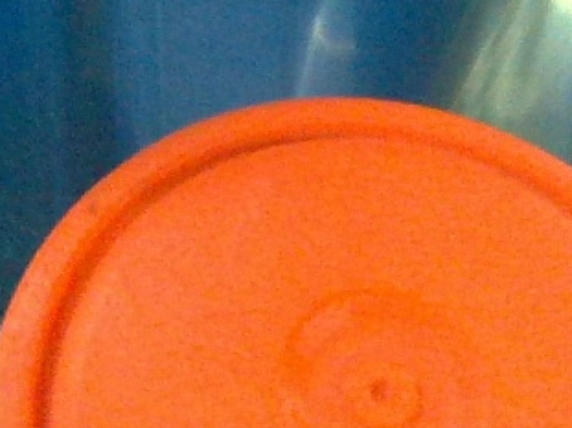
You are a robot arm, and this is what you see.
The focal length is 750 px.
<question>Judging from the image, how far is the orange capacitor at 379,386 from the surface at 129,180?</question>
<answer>That's roughly 3 cm.</answer>
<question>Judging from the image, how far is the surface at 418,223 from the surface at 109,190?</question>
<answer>That's roughly 3 cm.</answer>
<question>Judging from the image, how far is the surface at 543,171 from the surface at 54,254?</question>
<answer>That's roughly 4 cm.</answer>
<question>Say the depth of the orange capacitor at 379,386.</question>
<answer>Somewhere near 6 cm.</answer>
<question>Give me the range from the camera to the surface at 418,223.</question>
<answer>Maybe 7 cm.</answer>
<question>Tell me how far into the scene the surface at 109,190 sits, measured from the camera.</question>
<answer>Depth: 6 cm.</answer>
